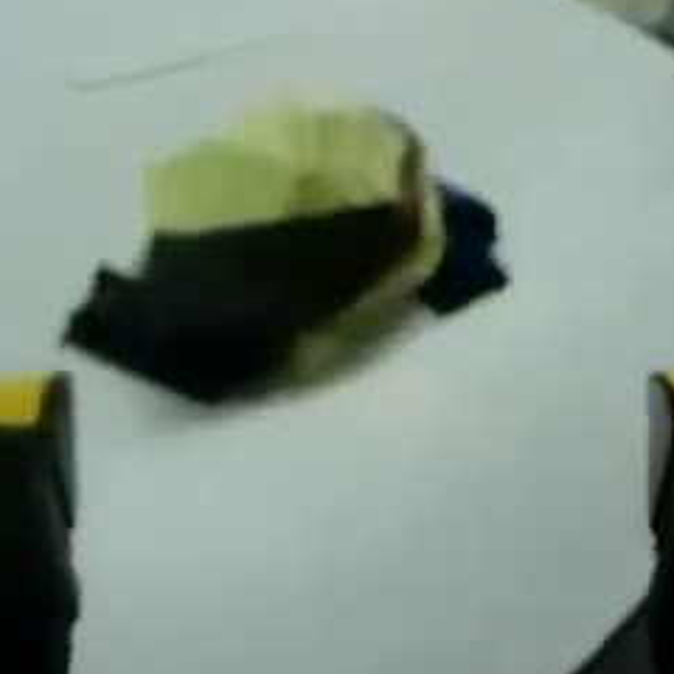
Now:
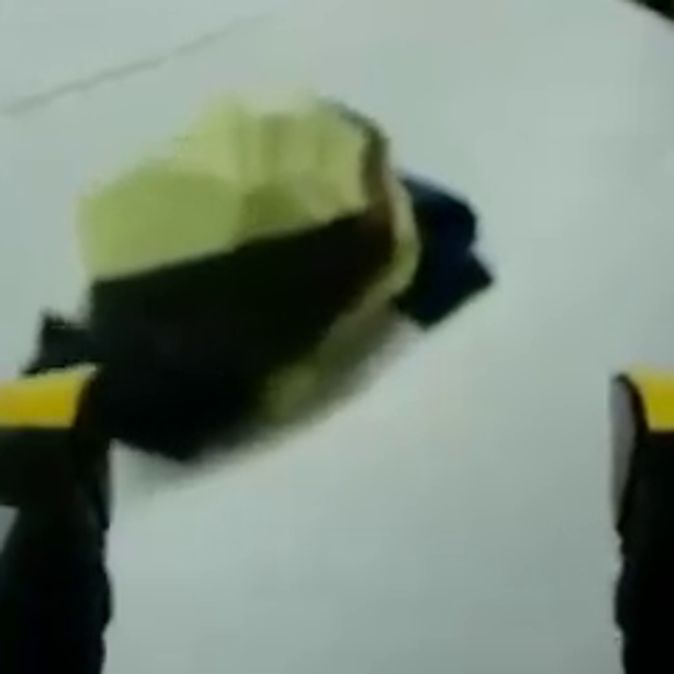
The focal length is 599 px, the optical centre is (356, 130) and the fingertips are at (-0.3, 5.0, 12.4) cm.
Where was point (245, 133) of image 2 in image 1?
[300, 125]
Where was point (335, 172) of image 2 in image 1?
[376, 168]
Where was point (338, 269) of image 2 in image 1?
[367, 250]
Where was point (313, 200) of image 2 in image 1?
[354, 188]
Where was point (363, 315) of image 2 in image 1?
[385, 296]
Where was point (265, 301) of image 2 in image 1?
[301, 270]
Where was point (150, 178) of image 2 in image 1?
[213, 153]
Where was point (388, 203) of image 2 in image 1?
[420, 201]
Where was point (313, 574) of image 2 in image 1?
[314, 519]
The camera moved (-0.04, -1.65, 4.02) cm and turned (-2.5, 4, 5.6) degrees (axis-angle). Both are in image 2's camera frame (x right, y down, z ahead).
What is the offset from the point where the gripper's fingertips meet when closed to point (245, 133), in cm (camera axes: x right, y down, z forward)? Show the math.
Same point in image 1: (300, 125)
Lens distortion: small
Corrected for the turn = (300, 125) rotated by (2.5, -4, -5.6) degrees = (256, 106)
Parallax in y = 106 - 133 = -27 px
Pixels from centre = 106 - 130 = -24 px
Depth = (focal length × move down - pixels from centre × move ahead) / parallax = (599 × (-1.65) - (-24) × 4.02) / (-27) = (-988.35 - (-96.48)) / (-27) = -891.87 / (-27) = 33.0 cm
Right of the camera = (x - centre x) × depth / focal length = (245 - 356) × 33.0 / 599 = -6.1 cm
Down from the camera = (y - centre y) × depth / focal length = (133 - 130) × 33.0 / 599 = 0.2 cm
From the fingertips = (right, down, depth) - fingertips = (-6.1, 0.2, 33.0) - (-0.3, 5.0, 12.4) = (-5.8, -4.8, 20.6) cm
Would closing now pinch that exact spot? no
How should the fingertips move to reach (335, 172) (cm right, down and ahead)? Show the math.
Same point in image 1: (376, 168)
Lens distortion: small
Corrected for the turn = (376, 168) rotated by (2.5, -4, -5.6) degrees = (337, 142)
Parallax in y = 142 - 172 = -30 px
Pixels from centre = 142 - 130 = 12 px
Depth = (focal length × move down - pixels from centre × move ahead) / parallax = (599 × (-1.65) - 12 × 4.02) / (-30) = (-988.35 - 48.24) / (-30) = -1036.59 / (-30) = 34.6 cm
Right of the camera = (x - centre x) × depth / focal length = (335 - 356) × 34.6 / 599 = -1.2 cm
Down from the camera = (y - centre y) × depth / focal length = (172 - 130) × 34.6 / 599 = 2.4 cm
From the fingertips = (right, down, depth) - fingertips = (-1.2, 2.4, 34.6) - (-0.3, 5.0, 12.4) = (-0.9, -2.6, 22.2) cm
Would closing now pinch that exact spot? no
